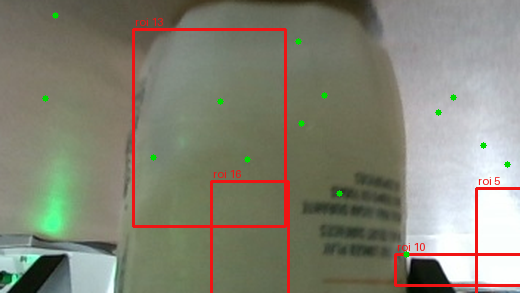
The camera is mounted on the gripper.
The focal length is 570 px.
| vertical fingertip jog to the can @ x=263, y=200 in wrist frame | 1.6 inches up |
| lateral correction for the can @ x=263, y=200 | 0.3 inches to the right |
